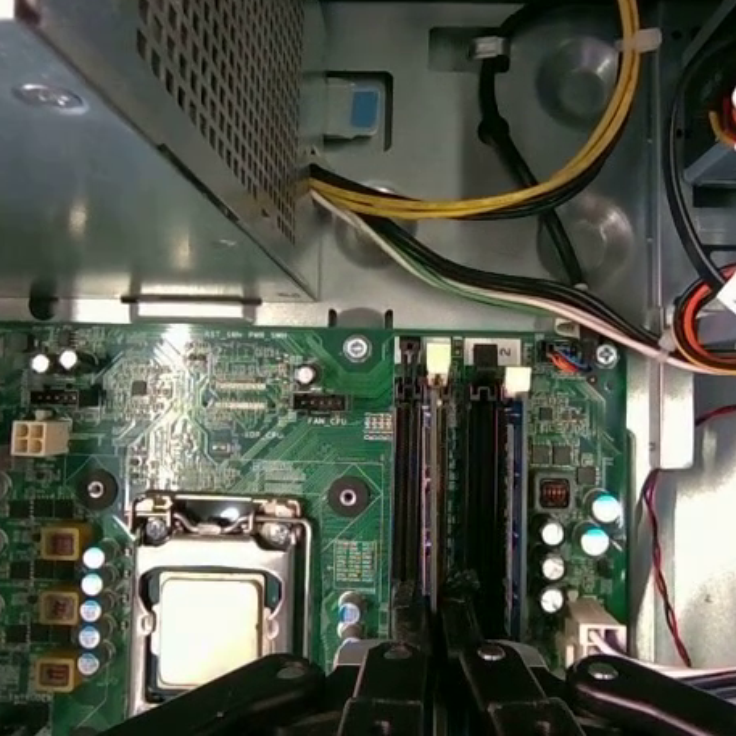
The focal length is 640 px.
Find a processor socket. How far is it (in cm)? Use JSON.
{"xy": [210, 599], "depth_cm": 18.0}
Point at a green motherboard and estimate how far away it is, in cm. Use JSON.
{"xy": [203, 400], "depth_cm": 18.9}
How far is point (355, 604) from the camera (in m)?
0.183
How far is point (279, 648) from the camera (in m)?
0.178
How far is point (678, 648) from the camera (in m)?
0.189
